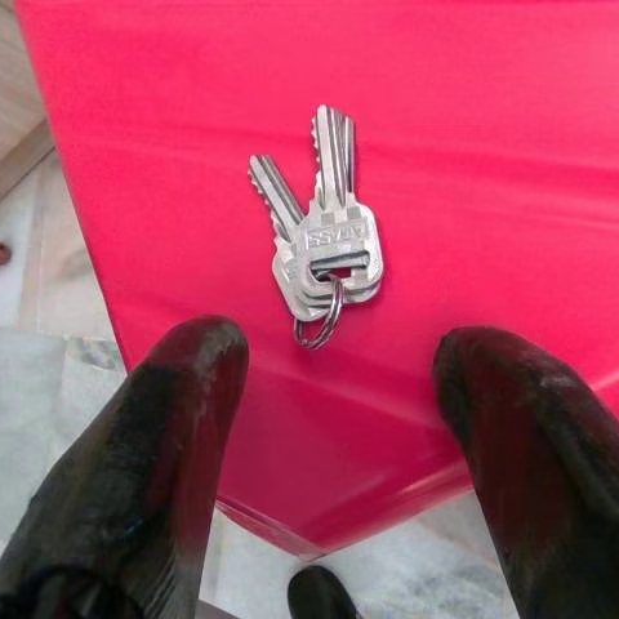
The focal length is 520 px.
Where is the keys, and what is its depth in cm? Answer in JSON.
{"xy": [324, 245], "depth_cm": 11.9}
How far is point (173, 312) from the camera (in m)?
0.14
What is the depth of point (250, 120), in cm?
14.3
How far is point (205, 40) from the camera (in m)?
0.16
